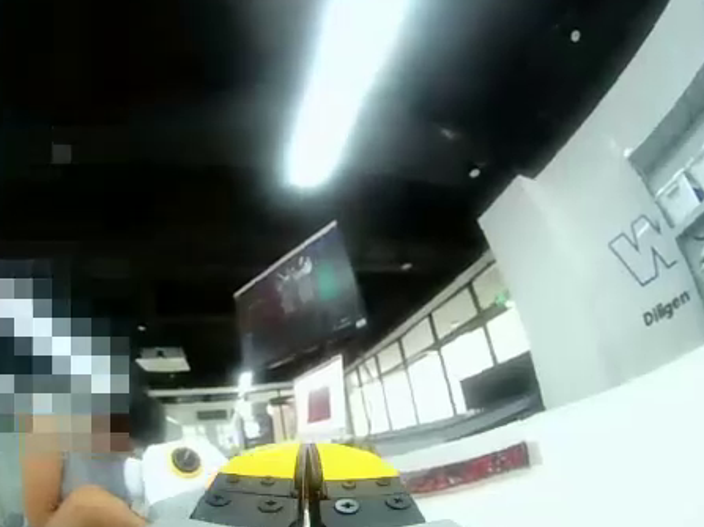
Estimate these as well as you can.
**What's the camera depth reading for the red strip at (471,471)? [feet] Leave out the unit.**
1.5

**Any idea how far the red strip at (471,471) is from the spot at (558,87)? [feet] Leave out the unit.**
10.0

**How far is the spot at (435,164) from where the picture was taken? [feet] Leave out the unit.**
8.7

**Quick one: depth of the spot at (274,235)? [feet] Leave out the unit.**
9.3

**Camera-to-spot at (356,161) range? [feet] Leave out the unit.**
8.0

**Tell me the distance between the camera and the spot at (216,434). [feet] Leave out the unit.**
14.2

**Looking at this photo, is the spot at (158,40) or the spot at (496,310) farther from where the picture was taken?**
spot at (496,310)

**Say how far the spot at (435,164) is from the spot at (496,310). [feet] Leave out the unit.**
6.1

